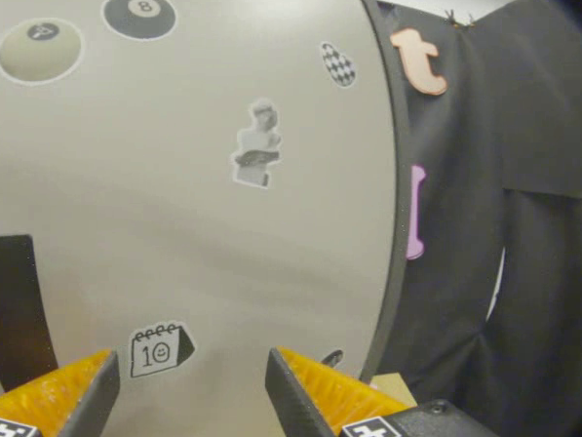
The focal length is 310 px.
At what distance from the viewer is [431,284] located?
0.814m

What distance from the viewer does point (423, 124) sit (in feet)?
2.537

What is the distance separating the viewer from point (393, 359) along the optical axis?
0.833 meters

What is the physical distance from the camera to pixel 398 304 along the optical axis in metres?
0.814

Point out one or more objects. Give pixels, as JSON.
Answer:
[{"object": "sticker-covered white shoe cabinet", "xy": [155, 218]}]

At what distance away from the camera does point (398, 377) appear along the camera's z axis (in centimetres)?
73.9

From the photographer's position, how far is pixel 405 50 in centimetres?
74.9

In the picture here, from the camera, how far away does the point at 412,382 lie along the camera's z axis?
85.1 cm
